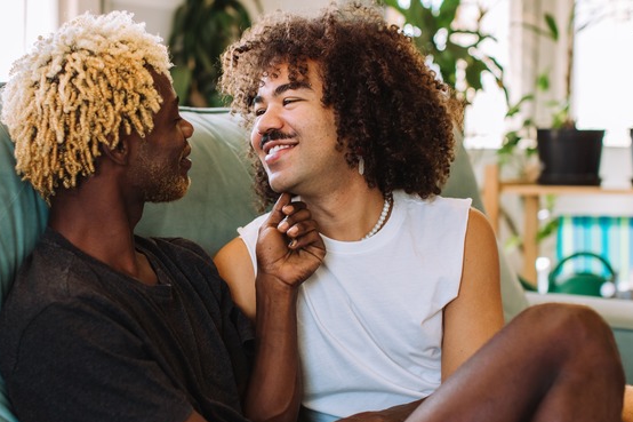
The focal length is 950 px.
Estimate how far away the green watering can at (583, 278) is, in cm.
358.4
